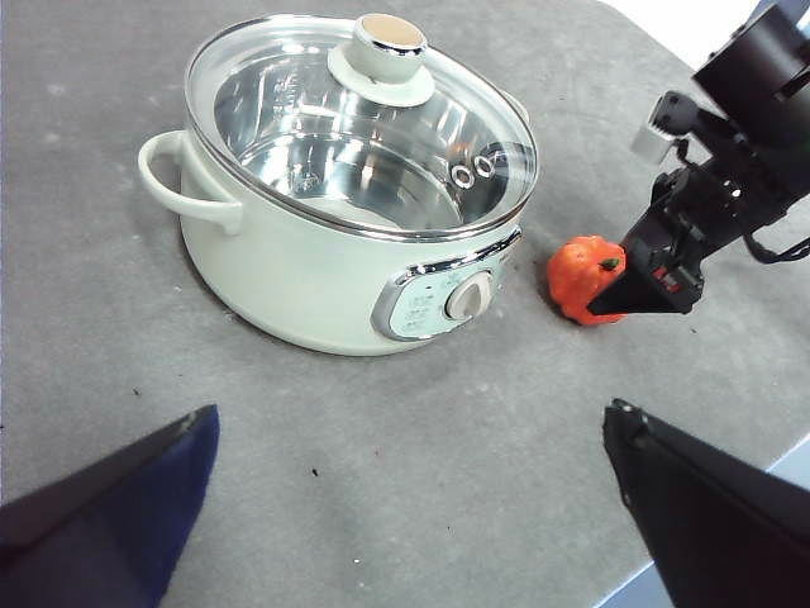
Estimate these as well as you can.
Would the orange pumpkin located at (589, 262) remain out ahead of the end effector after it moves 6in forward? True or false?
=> True
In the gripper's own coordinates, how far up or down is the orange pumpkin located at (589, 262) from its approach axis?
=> Shift 0.064m down.
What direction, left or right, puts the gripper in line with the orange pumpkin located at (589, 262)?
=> Right.
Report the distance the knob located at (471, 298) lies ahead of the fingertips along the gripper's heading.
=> Something like 0.240m.
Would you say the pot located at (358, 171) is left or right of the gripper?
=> Left, that's it.
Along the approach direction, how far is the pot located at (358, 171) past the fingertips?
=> Around 0.400m to go.
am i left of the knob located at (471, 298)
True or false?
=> True
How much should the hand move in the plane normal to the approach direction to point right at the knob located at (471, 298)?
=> Move 0.038m right and 0.057m down.
